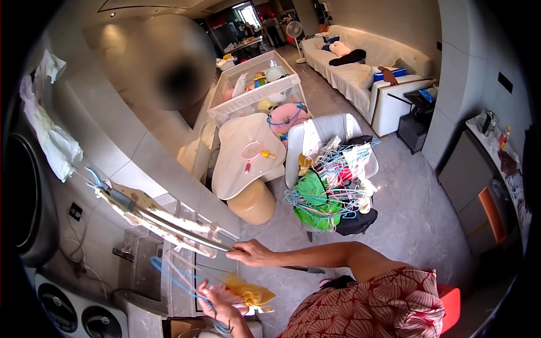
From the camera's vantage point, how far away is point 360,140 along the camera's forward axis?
862 millimetres

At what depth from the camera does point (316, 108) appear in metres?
2.23

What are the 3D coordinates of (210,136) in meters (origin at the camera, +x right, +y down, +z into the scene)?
(-0.792, -0.419, 2.126)

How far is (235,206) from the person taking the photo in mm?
1399

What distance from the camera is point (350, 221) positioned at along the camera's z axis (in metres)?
0.87

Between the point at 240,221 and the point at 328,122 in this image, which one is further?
the point at 240,221

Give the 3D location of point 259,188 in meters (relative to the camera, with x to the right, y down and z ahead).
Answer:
(-0.100, 0.163, 1.412)

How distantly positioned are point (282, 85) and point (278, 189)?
1.20 meters

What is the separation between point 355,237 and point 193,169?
1.52 m

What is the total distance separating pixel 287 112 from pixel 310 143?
0.65m

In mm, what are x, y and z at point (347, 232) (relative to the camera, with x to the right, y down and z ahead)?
(455, 381, 927)

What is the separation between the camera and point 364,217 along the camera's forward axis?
2.775 ft

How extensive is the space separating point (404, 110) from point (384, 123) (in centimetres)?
30.2

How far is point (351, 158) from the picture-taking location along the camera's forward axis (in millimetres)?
877

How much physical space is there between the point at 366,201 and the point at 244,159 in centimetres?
107.9

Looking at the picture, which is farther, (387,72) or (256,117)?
(256,117)

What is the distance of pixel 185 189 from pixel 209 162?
2.224ft

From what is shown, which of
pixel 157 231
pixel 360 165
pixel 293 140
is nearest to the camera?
pixel 157 231

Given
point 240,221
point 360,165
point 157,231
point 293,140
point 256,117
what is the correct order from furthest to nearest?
1. point 256,117
2. point 240,221
3. point 293,140
4. point 360,165
5. point 157,231

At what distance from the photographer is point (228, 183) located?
1457mm

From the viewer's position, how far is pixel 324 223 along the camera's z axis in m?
0.87

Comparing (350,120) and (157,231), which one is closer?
(157,231)

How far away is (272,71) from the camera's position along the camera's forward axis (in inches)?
88.70
